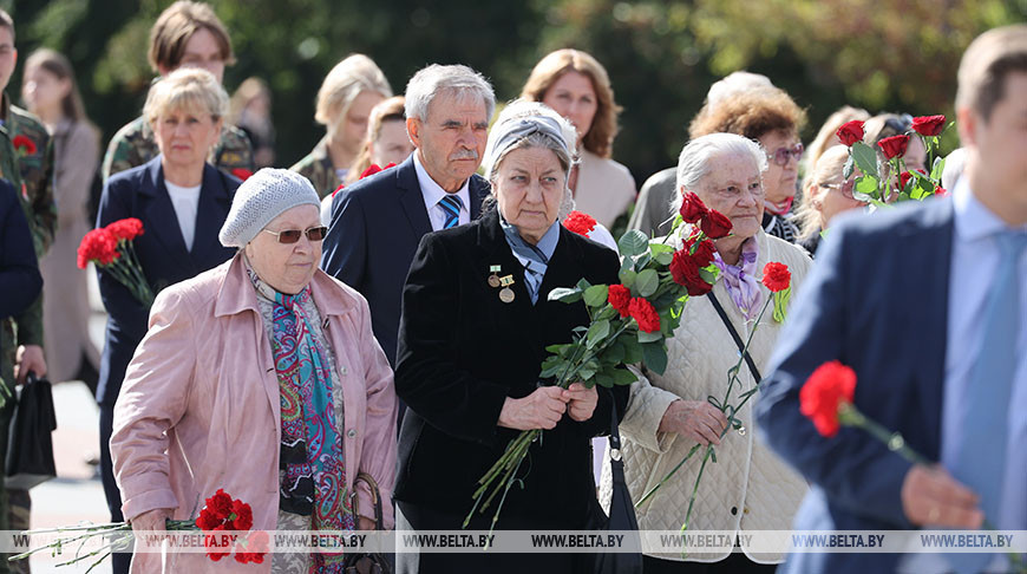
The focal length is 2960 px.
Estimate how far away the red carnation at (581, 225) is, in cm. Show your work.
Opposite edges: (566, 216), (594, 229)
Actual size ≈ 10.4 cm
Size in pixels = sqrt((594 - 566)^2 + (229 - 216)^2) = 31 px
Distance from the camera = focal length * actual size / size in pixels = 2960 * 10.4 / 31 = 993.0 cm
